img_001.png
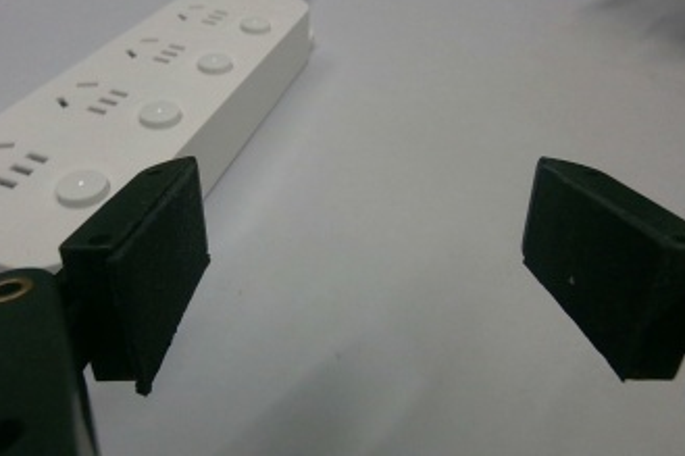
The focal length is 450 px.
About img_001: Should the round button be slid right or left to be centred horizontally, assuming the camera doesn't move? right
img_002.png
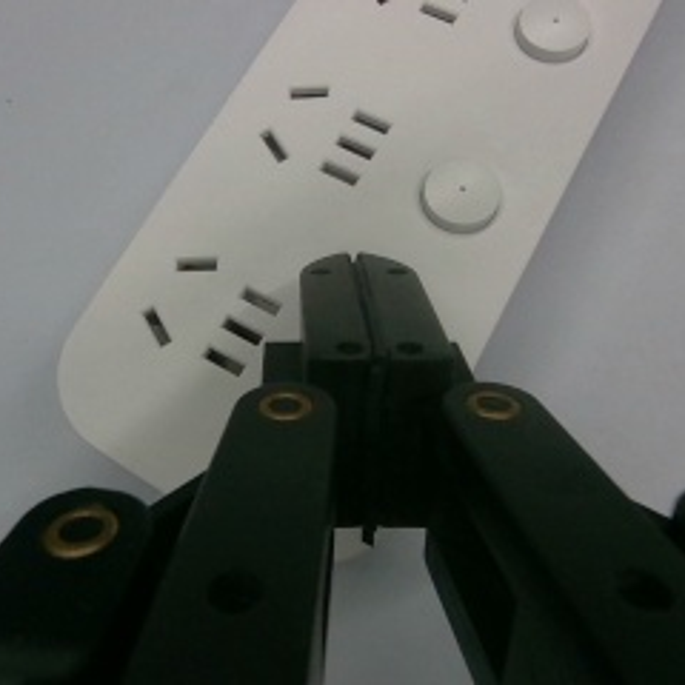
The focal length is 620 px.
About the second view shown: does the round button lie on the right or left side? right
